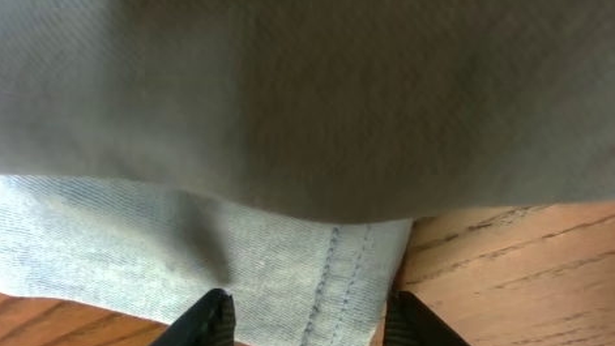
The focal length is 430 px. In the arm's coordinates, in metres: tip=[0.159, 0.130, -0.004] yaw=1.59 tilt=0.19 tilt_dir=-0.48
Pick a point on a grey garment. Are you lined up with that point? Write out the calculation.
Grey garment: pixel (333, 73)
Where the gripper would land: (310, 290)
Offset right in the picture: about 0.004 m
Offset up in the picture: about 0.055 m
Picture right, in the arm's axes = (cos(yaw), sin(yaw)) = (cos(1.59), sin(1.59)) = (-0.019, 1.000)
Picture up, in the arm's axes = (-sin(yaw), cos(yaw)) = (-1.000, -0.019)
Move = offset right * picture right + offset up * picture up = 0.004 * (-0.019, 1.000) + 0.055 * (-1.000, -0.019) = (-0.055, 0.003) m
New position = tip + move = (0.159, 0.130) + (-0.055, 0.003) = (0.104, 0.133) m
Length of the move = sqrt((-0.055)^2 + 0.003^2) = 0.055 m
Lined up (within 0.02 m)? 0.055 >= 0.02, so no
